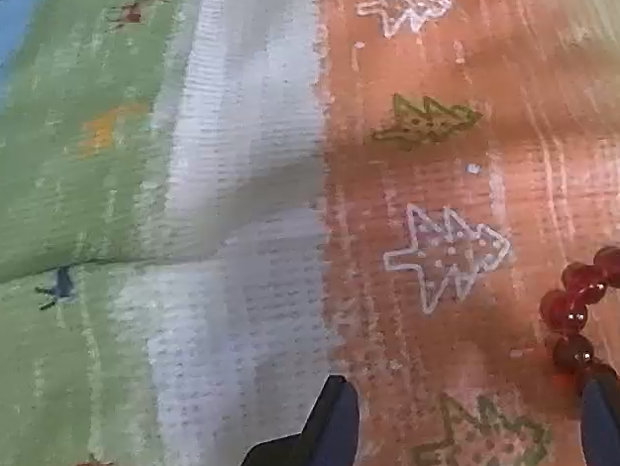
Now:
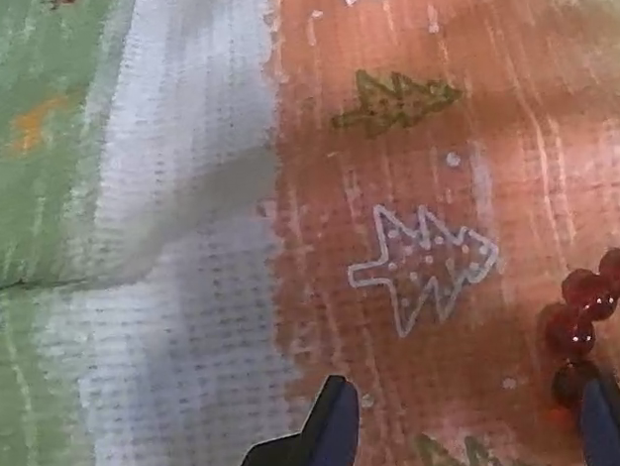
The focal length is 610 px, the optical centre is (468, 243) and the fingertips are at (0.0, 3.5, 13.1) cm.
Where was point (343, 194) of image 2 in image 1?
[382, 194]
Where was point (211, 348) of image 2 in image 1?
[266, 317]
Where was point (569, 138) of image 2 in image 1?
[571, 154]
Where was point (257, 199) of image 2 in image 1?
[310, 196]
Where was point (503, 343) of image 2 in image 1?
[512, 320]
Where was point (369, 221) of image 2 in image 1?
[403, 217]
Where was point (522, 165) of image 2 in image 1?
[531, 175]
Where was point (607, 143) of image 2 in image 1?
[601, 158]
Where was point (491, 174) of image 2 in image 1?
[505, 182]
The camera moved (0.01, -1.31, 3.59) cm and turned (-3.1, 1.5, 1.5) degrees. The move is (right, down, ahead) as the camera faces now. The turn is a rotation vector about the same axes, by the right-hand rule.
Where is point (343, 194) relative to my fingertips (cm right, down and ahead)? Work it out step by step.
In image 1: (382, 194)
Lens distortion: small
Without the rotation = (382, 194) rotated by (3.1, -1.5, -1.5) degrees = (363, 163)
Disparity in y = 163 − 194 = -31 px
Pixels from centre = 163 − 243 = -80 px
Depth = (focal length × move down − pixels from centre × move ahead) ÷ disparity = (610 × (-1.31) − (-80) × 3.59) ÷ (-31) = (-799.1 − (-287.2)) ÷ (-31) = -511.9 ÷ (-31) = 16.5 cm
Right of the camera = (x − centre x) × depth ÷ focal length = (343 − 468) × 16.5 ÷ 610 = -3.4 cm
Down from the camera = (y − centre y) × depth ÷ focal length = (194 − 243) × 16.5 ÷ 610 = -1.3 cm
Offset = (right, down, depth) − fingertips = (-3.4, -1.3, 16.5) − (0.0, 3.5, 13.1) = (-3.4, -4.8, 3.4) cm
If I closed now, would that point be between the fingertips? no
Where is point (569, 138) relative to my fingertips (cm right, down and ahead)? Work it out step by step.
In image 1: (571, 154)
Lens distortion: small
Without the rotation = (571, 154) rotated by (3.1, -1.5, -1.5) degrees = (553, 118)
Disparity in y = 118 − 138 = -20 px
Pixels from centre = 118 − 243 = -125 px
Depth = (focal length × move down − pixels from centre × move ahead) ÷ disparity = (610 × (-1.31) − (-125) × 3.59) ÷ (-20) = (-799.1 − (-448.75)) ÷ (-20) = -350.35 ÷ (-20) = 17.5 cm
Right of the camera = (x − centre x) × depth ÷ focal length = (569 − 468) × 17.5 ÷ 610 = 2.9 cm
Down from the camera = (y − centre y) × depth ÷ focal length = (138 − 243) × 17.5 ÷ 610 = -3.0 cm
Offset = (right, down, depth) − fingertips = (2.9, -3.0, 17.5) − (0.0, 3.5, 13.1) = (2.9, -6.5, 4.4) cm
If I closed now, would that point be between the fingertips? no
